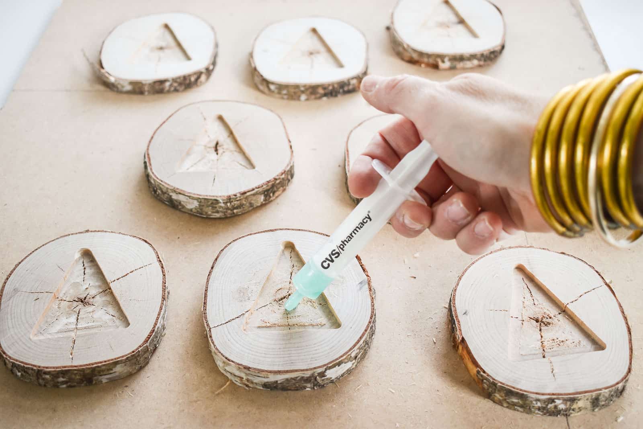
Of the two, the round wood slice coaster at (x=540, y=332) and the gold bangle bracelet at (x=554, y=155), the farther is the round wood slice coaster.
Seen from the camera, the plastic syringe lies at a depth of 391 mm.
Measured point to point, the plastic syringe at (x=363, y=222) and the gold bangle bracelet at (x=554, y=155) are 97 mm apart.
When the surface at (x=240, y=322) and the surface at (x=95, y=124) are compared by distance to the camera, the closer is the surface at (x=240, y=322).
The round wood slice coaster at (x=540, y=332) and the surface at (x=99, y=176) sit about 309 mm from each other.
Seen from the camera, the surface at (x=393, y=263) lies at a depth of 509 mm.
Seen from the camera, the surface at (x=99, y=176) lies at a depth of 558 mm.
